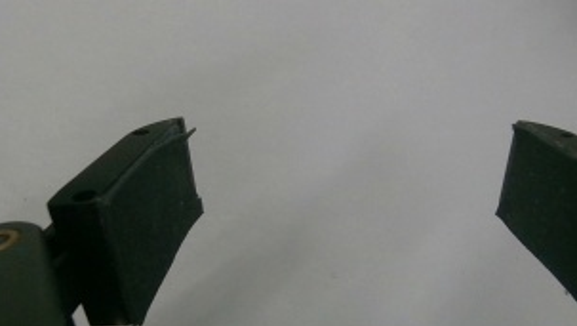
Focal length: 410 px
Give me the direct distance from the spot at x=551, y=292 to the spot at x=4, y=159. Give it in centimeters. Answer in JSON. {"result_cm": 20.5}
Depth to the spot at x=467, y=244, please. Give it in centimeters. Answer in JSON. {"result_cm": 15.2}
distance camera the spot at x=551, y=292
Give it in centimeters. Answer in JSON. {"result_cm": 14.7}
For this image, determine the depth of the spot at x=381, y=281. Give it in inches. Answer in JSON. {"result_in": 5.6}
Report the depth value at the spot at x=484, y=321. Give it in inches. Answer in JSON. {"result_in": 5.5}
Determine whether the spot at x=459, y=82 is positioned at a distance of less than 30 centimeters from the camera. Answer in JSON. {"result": true}
